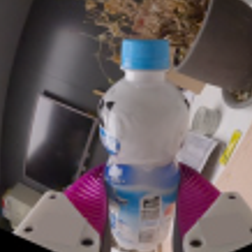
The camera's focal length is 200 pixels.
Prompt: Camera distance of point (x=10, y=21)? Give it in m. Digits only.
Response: 2.02

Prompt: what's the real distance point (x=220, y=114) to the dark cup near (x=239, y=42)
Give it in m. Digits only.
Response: 0.28

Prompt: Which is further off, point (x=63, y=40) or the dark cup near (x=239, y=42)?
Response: point (x=63, y=40)

